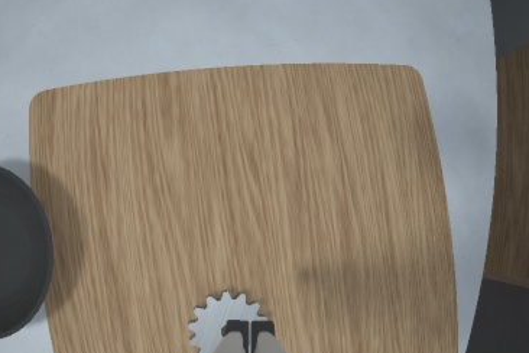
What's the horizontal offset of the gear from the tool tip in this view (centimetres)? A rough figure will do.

2 centimeters to the left

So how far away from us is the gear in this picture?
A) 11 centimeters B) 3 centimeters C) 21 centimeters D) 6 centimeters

C

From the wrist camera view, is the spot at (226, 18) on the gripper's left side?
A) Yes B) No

A

